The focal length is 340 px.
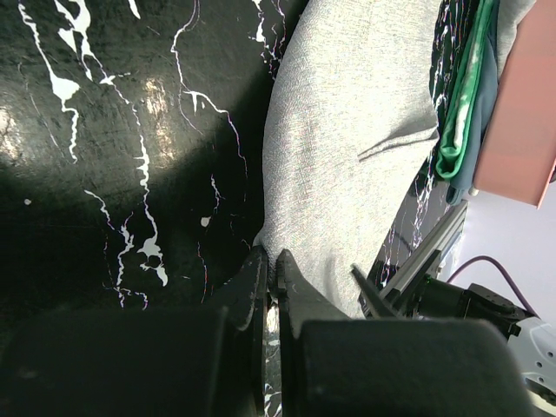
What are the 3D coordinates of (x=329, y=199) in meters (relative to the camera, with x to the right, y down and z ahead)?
(0.035, -0.009, 0.237)

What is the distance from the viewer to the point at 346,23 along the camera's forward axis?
0.21 meters

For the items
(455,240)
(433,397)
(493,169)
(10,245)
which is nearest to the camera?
(433,397)

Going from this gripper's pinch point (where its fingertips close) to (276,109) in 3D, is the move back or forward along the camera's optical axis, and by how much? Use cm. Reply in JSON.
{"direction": "forward", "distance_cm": 3.0}

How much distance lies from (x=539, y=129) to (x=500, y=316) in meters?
0.49

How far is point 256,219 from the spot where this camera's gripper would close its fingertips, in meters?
0.06

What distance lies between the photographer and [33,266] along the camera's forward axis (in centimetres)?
11.5

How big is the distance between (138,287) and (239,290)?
76 mm

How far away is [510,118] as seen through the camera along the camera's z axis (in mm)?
430

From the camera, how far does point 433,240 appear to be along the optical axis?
0.58 meters

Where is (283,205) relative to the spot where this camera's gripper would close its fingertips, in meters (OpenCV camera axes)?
(0.004, -0.023, 0.027)

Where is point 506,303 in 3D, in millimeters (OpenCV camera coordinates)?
(303, 122, 445)

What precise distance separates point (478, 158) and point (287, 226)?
15.79 inches

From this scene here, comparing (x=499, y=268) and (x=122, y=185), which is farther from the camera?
(x=499, y=268)

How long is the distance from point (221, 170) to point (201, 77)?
0.146 ft

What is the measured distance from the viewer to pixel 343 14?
0.21 metres

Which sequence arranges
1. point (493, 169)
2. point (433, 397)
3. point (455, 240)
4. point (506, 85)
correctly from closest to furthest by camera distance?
point (433, 397), point (506, 85), point (493, 169), point (455, 240)

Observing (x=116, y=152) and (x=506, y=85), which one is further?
(x=506, y=85)

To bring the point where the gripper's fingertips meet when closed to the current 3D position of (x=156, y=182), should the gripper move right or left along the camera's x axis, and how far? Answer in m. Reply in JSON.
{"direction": "left", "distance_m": 0.050}

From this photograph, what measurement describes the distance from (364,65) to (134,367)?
26.3 cm

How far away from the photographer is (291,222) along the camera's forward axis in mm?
186

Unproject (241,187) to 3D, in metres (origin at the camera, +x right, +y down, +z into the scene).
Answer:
(-0.020, -0.013, 0.185)

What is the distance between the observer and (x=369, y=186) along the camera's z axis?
11.82 inches

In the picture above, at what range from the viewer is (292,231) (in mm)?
187

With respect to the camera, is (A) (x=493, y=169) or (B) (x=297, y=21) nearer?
(B) (x=297, y=21)

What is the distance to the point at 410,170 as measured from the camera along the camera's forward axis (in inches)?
13.61

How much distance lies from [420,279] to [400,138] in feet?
0.91
